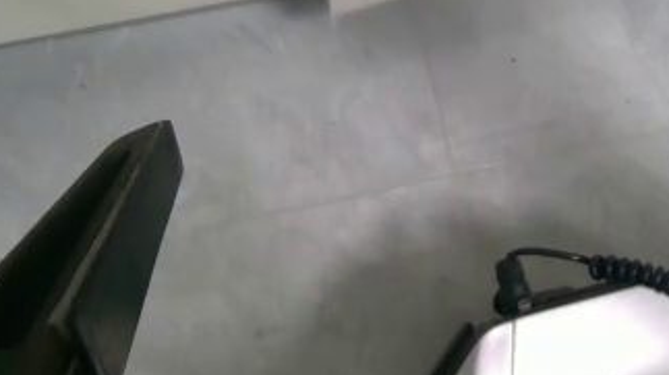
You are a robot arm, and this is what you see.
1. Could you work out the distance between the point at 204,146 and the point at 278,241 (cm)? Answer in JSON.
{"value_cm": 15.1}
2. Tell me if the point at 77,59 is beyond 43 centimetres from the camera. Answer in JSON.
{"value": true}
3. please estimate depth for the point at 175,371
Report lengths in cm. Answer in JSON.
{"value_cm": 78.8}
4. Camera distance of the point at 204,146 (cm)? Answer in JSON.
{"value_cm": 84.3}
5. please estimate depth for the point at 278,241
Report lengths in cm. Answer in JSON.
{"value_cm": 81.8}
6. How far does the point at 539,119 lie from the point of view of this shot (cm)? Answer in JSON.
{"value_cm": 84.6}
